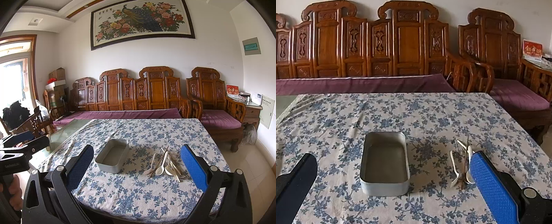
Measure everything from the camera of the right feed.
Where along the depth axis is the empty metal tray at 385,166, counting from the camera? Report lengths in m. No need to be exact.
0.52m, roughly.
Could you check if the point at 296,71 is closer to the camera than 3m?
Yep.
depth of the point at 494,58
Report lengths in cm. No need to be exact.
The camera is 163cm from the point at 494,58.
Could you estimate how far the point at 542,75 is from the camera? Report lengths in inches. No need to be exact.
The camera is 53in from the point at 542,75.
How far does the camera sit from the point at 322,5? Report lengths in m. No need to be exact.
Estimated at 1.29m.
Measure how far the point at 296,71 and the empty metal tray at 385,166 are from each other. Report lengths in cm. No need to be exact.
approx 143cm
